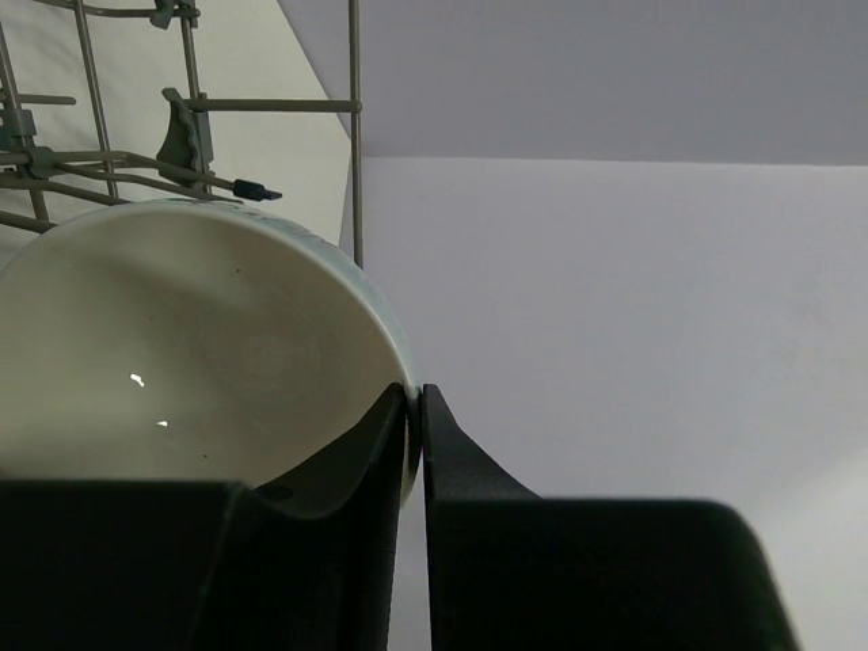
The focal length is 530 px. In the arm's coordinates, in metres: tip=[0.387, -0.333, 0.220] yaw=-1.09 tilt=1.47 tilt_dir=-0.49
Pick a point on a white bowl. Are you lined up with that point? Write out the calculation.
White bowl: at (187, 339)
Where the gripper would land, going straight down: (171, 377)
Error right in the image ≈ 0.003 m
Error up in the image ≈ 0.011 m
Image right, in the arm's axes = (cos(yaw), sin(yaw)) = (cos(-1.09), sin(-1.09)) = (0.462, -0.887)
Image up, in the arm's axes = (-sin(yaw), cos(yaw)) = (0.887, 0.462)
Move = error right · image right + error up · image up = 0.003 · (0.462, -0.887) + 0.011 · (0.887, 0.462) = (0.011, 0.002) m
Target = tip + move = (0.387, -0.333) + (0.011, 0.002) = (0.398, -0.331) m
Length of the move = √(0.011² + 0.002²) = 0.011 m
Lined up (within 0.02 m)? 0.011 < 0.02, so yes
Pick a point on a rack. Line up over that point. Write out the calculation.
Rack: at (182, 162)
Where the gripper would land, going straight down: (171, 377)
Error right in the image ≈ 0.115 m
Error up in the image ≈ 0.064 m
Image right, in the arm's axes = (cos(yaw), sin(yaw)) = (cos(-1.09), sin(-1.09)) = (0.462, -0.887)
Image up, in the arm's axes = (-sin(yaw), cos(yaw)) = (0.887, 0.462)
Move = error right · image right + error up · image up = 0.115 · (0.462, -0.887) + 0.064 · (0.887, 0.462) = (0.110, -0.072) m
Target = tip + move = (0.387, -0.333) + (0.110, -0.072) = (0.497, -0.405) m
Length of the move = √(0.110² + (-0.072)²) = 0.131 m
Lined up to begin with (within 0.02 m)? 0.131 ≥ 0.02, so no
